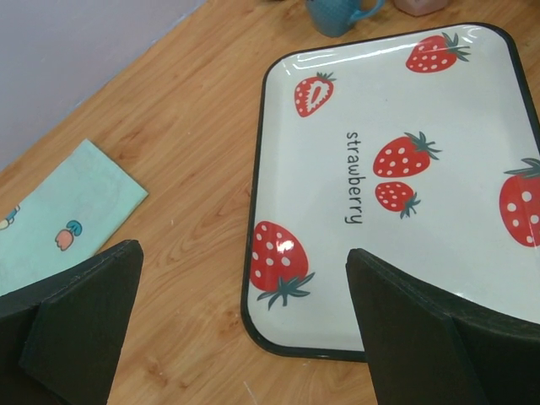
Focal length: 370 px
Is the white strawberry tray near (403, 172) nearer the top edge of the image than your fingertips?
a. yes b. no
a.
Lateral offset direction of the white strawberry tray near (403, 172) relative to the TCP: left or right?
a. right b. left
a.
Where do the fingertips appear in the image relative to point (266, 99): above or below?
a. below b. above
a.
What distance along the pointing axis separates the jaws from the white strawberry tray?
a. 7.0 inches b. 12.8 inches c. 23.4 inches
a.
